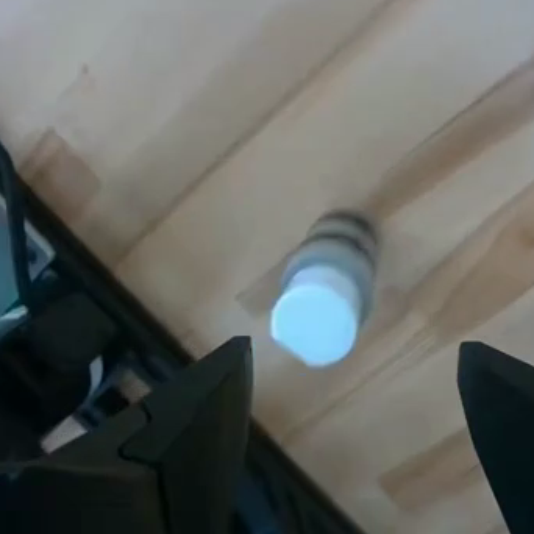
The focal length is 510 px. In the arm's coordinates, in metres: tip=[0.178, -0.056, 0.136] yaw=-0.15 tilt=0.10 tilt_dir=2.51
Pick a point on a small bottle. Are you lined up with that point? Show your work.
Small bottle: pixel (322, 308)
Where the gripper would land: (358, 274)
Offset right in the picture ≈ -0.011 m
Offset up in the picture ≈ -0.005 m
Picture right, in the arm's axes = (cos(yaw), sin(yaw)) = (cos(-0.15), sin(-0.15)) = (0.989, -0.149)
Picture up, in the arm's axes = (-sin(yaw), cos(yaw)) = (0.149, 0.989)
Move = offset right × picture right + offset up × picture up = -0.011 × (0.989, -0.149) + (-0.005) × (0.149, 0.989) = (-0.012, -0.003) m
Target = tip + move = (0.178, -0.056) + (-0.012, -0.003) = (0.166, -0.059) m
Distance to move = √((-0.012)² + (-0.003)²) = 0.012 m
Lined up (within 0.02 m)? 0.012 < 0.02, so yes
